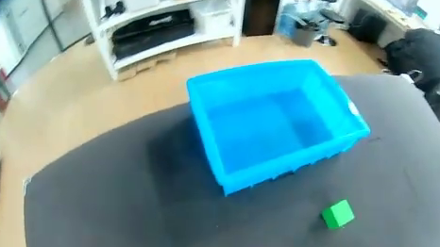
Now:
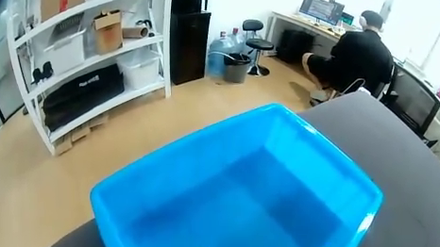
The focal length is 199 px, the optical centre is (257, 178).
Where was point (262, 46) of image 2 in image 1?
[333, 18]
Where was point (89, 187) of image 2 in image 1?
[147, 110]
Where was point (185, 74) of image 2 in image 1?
[256, 28]
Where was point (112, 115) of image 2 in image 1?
[180, 53]
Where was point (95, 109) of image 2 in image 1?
[164, 46]
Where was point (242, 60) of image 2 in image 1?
[312, 27]
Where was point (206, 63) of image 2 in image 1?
[277, 23]
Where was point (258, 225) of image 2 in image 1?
[280, 131]
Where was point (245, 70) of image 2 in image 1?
[314, 36]
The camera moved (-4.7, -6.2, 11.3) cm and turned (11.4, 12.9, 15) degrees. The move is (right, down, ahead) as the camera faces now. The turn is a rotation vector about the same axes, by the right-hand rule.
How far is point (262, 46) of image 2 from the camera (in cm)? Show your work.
Same point in image 1: (333, 18)
Lens distortion: too large to triangulate
Depth ≈ 164.4 cm
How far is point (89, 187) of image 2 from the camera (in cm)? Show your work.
Same point in image 1: (147, 110)
Lens distortion: too large to triangulate
Depth ≈ 85.0 cm
